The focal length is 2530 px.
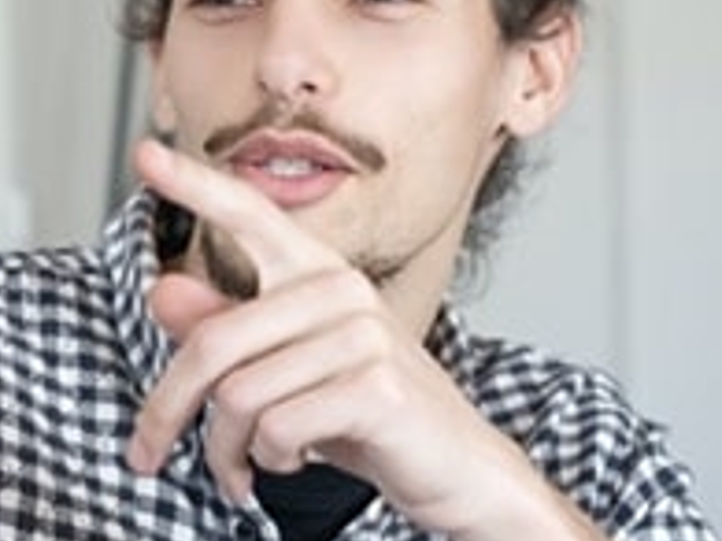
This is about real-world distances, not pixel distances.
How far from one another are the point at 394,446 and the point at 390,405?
0.05 feet

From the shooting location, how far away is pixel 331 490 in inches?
45.8

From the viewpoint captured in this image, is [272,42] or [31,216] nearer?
[272,42]

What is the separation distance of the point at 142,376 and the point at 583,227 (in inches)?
66.9

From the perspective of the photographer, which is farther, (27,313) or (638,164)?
(638,164)

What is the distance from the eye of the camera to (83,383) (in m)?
1.15

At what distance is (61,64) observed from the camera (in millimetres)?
2742

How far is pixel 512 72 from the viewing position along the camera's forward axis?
1.34m

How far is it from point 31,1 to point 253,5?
147cm

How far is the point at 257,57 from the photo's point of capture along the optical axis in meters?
1.17

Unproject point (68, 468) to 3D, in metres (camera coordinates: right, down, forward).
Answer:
(-0.13, 0.09, 1.13)

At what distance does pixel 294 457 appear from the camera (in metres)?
0.81

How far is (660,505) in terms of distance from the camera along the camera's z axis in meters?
1.19

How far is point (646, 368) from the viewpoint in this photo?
279 centimetres

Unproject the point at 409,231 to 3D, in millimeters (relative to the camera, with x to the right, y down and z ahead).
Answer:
(22, -18, 1192)

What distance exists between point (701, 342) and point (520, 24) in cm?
147

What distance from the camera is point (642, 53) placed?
109 inches

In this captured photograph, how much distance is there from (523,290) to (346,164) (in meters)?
1.68

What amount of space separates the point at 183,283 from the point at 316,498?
35cm

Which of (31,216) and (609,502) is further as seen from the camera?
(31,216)

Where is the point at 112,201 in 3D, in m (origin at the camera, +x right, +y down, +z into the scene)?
(-0.28, -0.08, 2.85)
